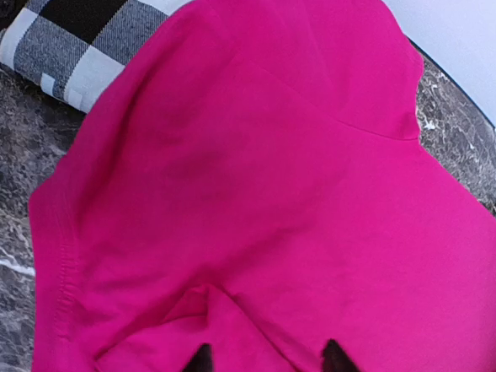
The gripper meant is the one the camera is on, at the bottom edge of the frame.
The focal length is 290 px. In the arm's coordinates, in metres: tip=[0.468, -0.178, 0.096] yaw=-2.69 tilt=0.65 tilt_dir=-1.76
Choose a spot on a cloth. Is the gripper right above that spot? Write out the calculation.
Cloth: pixel (248, 202)
Spot straight below the gripper: (219, 308)
Offset right in the image ~ 0.019 m
Offset up in the image ~ 0.060 m
Image right, in the arm's axes = (cos(yaw), sin(yaw)) = (cos(-2.69), sin(-2.69)) = (-0.900, -0.436)
Image up, in the arm's axes = (-sin(yaw), cos(yaw)) = (0.436, -0.900)
Move = offset right * image right + offset up * image up = 0.019 * (-0.900, -0.436) + 0.060 * (0.436, -0.900) = (0.009, -0.062) m
Target = tip + move = (0.468, -0.178) + (0.009, -0.062) = (0.477, -0.240) m
Length of the move = sqrt(0.009**2 + (-0.062)**2) = 0.063 m
Lined up (within 0.02 m)? 0.063 >= 0.02, so no
